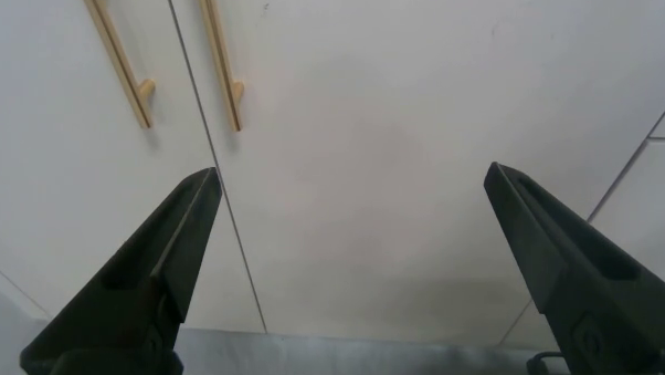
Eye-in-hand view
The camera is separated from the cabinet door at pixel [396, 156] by 31.4 centimeters.
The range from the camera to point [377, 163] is 32.0 centimeters.
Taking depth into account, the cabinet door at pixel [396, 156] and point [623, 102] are 17.5 centimeters apart.
